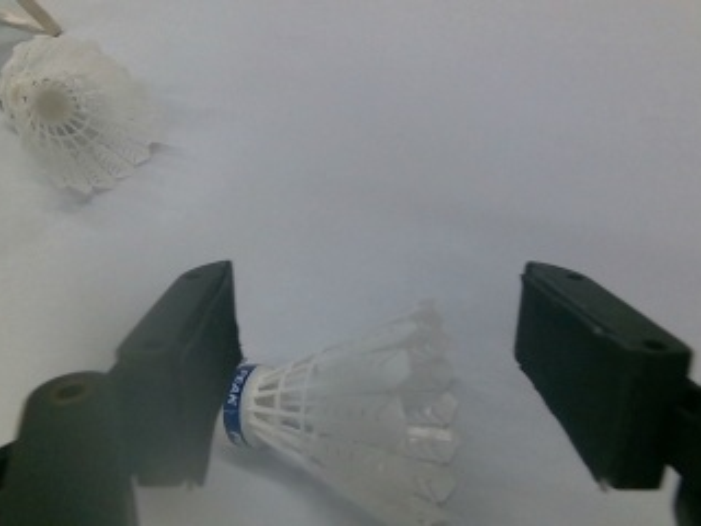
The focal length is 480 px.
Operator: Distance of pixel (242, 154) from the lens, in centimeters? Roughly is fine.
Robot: Roughly 24 centimeters.
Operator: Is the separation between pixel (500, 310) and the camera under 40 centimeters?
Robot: Yes.
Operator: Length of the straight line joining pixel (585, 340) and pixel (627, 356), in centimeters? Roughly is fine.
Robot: Roughly 1 centimeter.
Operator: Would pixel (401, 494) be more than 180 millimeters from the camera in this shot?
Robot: No.
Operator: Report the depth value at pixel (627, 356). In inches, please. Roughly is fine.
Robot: Roughly 3 inches.
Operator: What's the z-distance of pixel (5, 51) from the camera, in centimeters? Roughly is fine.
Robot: Roughly 33 centimeters.
